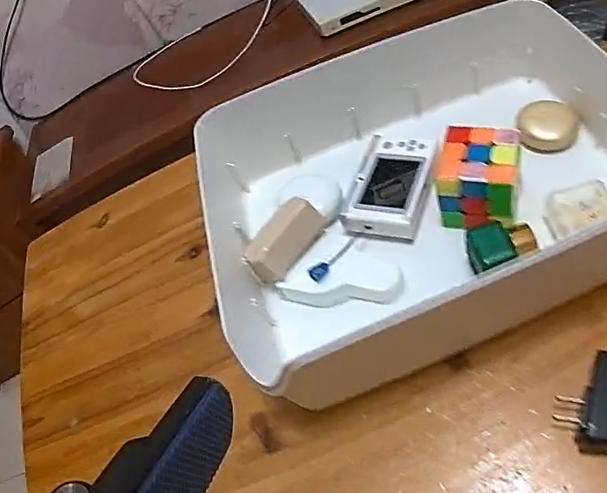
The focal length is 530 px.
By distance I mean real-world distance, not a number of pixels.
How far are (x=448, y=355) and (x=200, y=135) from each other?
9.67 inches

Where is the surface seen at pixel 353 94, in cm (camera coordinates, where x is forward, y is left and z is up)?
(43.1, -3.9, 12.6)

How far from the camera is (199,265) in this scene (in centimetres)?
44.0

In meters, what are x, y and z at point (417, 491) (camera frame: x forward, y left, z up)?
(0.283, -0.061, -0.144)

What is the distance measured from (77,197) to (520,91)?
100.3 cm

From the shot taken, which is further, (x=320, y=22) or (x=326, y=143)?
(x=320, y=22)

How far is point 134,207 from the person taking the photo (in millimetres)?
514

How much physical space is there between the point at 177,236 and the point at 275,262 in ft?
0.453

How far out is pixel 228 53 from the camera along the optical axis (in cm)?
120.3

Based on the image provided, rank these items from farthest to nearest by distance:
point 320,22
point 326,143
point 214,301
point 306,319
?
point 320,22, point 326,143, point 214,301, point 306,319

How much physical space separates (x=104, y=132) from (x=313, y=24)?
0.549 metres

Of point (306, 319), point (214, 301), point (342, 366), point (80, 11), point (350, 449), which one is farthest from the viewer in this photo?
point (80, 11)

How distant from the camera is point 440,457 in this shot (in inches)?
11.41

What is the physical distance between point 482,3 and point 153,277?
0.980 meters

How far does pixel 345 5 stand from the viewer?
1094mm

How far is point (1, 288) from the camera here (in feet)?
3.629

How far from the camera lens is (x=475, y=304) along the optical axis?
0.885 feet

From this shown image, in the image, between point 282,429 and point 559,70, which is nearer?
point 282,429

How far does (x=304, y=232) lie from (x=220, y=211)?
6.2cm

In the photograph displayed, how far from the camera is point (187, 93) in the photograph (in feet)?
3.792

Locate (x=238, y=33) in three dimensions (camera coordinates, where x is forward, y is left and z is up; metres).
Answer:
(1.247, 0.180, 0.520)

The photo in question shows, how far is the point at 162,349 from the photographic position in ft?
1.322

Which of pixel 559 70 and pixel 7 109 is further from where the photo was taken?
pixel 7 109
